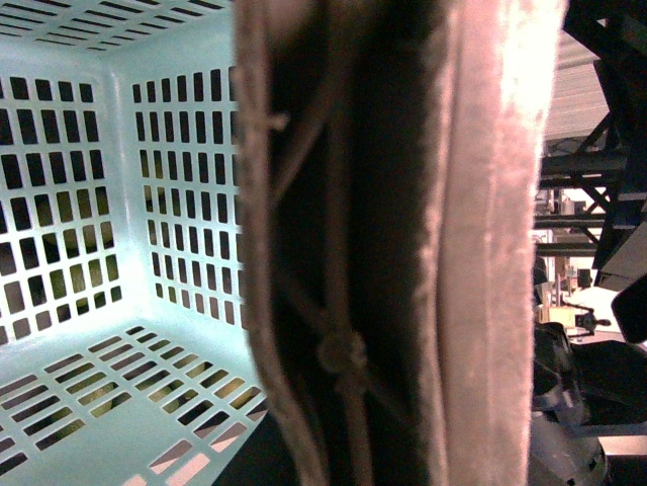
- depth to the spot at pixel [124, 105]: 29.7 cm
- true distance the spot at pixel [124, 105] to the spot at pixel [174, 76]: 5.4 cm
- spatial distance the spot at pixel [140, 247] to the spot at pixel [80, 220]: 5.2 cm
- camera range to the spot at pixel [142, 286]: 34.2 cm
- the spot at pixel [140, 247] camera depth: 33.5 cm
- closer: the spot at pixel [174, 76] or the spot at pixel [96, 301]: the spot at pixel [174, 76]
